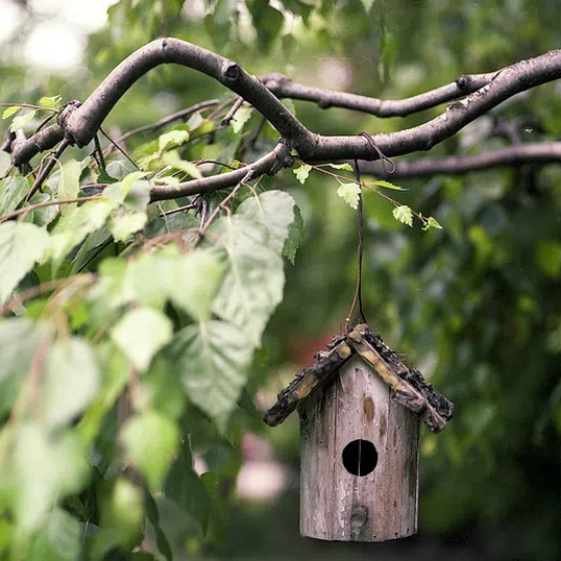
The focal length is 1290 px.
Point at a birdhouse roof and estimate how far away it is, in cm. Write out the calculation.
Position in the image: (381, 364)
Edges: (297, 374), (454, 406)
Size in the image = √((454 - 297)² + (406 - 374)²) = 160 px
Actual size ≈ 14.5 cm
Depth = focal length × actual size / size in the image = 1290 × 14.5 / 160 = 116.9 cm
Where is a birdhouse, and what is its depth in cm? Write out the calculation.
Position in the image: (360, 439)
Edges: (358, 539), (362, 324)
Size in the image = √((362 - 358)² + (539 - 324)²) = 215 px
Actual size ≈ 20.0 cm
Depth = focal length × actual size / size in the image = 1290 × 20.0 / 215 = 120.0 cm
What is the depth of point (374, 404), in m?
1.19
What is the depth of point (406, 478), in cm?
122.1
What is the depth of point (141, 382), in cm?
82.9
